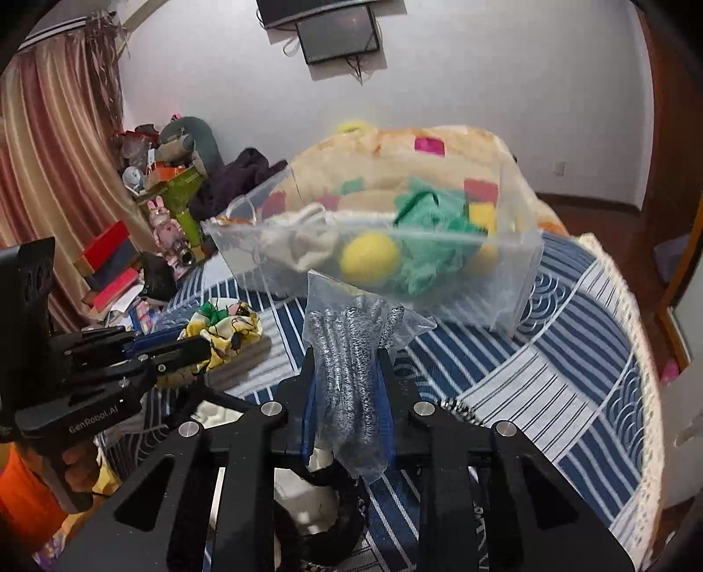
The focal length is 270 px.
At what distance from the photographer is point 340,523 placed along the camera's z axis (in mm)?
89

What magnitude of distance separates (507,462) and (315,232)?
155 mm

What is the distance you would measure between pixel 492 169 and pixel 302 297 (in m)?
0.610

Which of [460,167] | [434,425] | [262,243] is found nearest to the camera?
[434,425]

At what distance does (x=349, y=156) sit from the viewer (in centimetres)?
68.8

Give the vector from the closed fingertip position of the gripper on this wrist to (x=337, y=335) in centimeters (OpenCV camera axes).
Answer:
(-0.4, -1.6, 0.1)

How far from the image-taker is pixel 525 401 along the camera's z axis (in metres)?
0.125

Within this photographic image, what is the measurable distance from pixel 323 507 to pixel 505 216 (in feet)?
0.797

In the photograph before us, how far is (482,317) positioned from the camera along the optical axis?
0.164 metres

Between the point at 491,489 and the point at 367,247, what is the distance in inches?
5.50

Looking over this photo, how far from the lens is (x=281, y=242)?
0.187 meters

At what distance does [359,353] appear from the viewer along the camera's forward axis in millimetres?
123

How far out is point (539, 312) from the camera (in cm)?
16.7

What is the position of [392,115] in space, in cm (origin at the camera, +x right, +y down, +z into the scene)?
(26.5, -97.1, 124.8)

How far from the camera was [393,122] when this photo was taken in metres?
1.277

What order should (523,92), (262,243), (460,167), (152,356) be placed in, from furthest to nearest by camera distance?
(523,92) → (460,167) → (262,243) → (152,356)

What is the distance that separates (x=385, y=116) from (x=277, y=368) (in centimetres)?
150.9

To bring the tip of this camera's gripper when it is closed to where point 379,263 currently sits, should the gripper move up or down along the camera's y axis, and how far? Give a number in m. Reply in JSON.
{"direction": "up", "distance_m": 0.055}

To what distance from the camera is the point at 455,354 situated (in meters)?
0.163

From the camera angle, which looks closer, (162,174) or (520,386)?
(520,386)

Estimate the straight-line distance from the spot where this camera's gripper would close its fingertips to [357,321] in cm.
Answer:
2.3

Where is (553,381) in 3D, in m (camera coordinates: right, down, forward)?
(0.132, 0.056, 0.126)

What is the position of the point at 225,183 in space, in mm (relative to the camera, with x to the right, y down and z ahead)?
(-368, -337, 739)

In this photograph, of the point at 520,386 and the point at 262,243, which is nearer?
the point at 520,386

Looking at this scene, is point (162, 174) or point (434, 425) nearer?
point (434, 425)

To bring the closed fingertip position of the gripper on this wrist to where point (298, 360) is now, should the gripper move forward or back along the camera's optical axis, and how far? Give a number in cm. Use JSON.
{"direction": "forward", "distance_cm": 5.8}

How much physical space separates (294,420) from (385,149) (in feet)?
2.416
